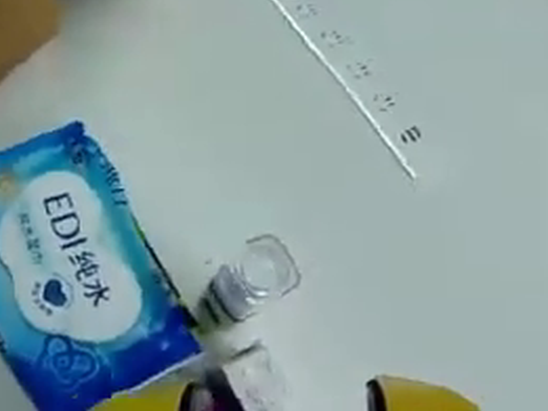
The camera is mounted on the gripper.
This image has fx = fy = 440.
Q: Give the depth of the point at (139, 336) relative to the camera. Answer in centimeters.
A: 23.7 centimetres.
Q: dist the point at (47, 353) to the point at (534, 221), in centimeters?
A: 45.1 centimetres.
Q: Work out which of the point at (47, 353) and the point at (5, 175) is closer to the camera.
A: The point at (47, 353).
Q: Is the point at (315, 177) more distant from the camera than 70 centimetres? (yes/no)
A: No.
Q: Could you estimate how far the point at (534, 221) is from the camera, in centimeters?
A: 41.0 centimetres.
